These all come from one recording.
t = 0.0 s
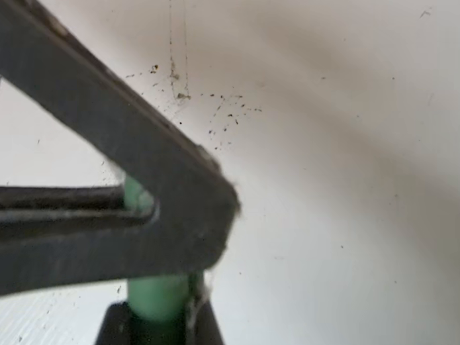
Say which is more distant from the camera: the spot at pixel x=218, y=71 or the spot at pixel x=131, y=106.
the spot at pixel x=218, y=71

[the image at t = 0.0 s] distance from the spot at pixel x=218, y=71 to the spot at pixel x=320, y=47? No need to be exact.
67 mm

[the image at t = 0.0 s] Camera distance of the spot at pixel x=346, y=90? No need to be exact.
282 mm

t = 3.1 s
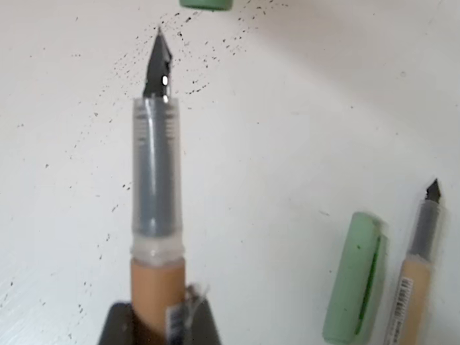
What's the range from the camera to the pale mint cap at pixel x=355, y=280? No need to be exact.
232 mm

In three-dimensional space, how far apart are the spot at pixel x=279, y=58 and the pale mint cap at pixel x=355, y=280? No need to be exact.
133 mm

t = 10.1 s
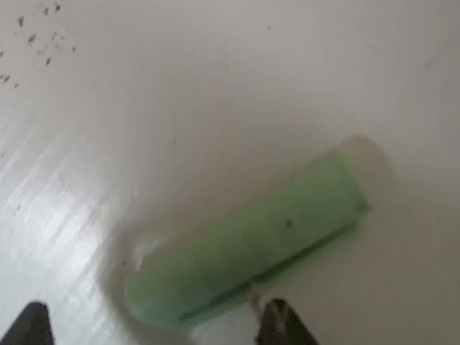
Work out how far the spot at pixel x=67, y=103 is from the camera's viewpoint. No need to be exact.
110 mm

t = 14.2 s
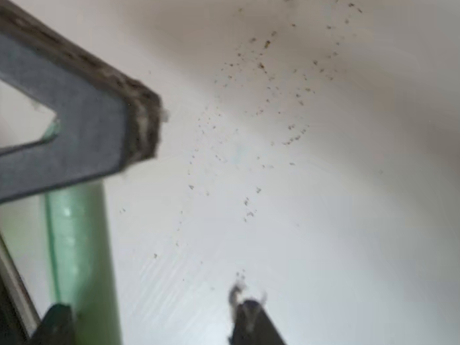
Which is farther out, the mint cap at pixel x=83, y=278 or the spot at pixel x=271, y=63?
the spot at pixel x=271, y=63

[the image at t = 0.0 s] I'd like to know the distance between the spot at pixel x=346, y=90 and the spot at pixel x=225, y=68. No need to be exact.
78 mm

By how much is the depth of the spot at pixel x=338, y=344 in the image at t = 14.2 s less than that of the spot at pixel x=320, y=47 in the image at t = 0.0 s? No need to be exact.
65 mm

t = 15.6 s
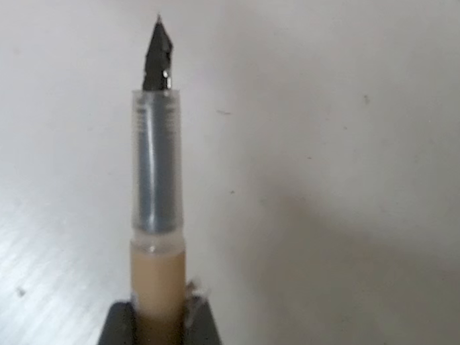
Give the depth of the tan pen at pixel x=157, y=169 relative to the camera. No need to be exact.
88 mm

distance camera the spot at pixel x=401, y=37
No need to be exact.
163 mm

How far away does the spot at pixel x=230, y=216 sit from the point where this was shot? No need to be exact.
159 mm

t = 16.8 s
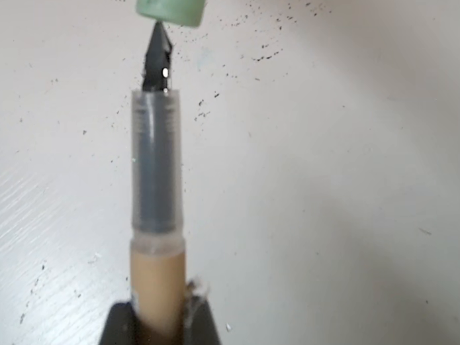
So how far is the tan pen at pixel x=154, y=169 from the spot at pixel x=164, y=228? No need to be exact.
11 mm

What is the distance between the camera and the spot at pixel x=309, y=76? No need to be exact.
237 mm

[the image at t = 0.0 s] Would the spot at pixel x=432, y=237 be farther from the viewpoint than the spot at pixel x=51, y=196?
yes

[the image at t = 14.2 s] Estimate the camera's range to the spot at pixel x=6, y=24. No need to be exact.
84 mm

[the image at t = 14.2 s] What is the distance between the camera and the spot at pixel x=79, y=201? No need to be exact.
99 mm

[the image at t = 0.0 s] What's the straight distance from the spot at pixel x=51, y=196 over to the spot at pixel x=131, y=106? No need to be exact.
35 mm

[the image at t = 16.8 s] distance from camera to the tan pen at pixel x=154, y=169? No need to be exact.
87 mm

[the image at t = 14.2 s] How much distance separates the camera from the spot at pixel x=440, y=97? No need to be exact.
224 mm

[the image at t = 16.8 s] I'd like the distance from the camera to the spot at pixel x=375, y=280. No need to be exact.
211 mm

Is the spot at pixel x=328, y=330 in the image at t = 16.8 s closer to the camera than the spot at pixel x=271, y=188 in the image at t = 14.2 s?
yes

